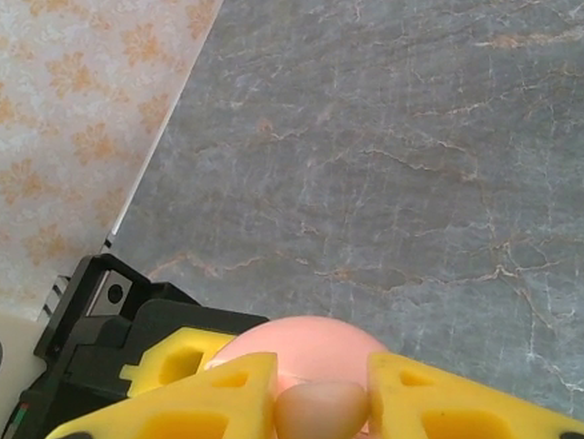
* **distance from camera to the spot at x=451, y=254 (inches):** 13.7
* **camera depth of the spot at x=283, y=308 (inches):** 17.3
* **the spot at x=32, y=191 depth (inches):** 25.7
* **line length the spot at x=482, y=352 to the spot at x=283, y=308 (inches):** 6.8
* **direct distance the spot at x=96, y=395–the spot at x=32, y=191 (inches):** 22.8
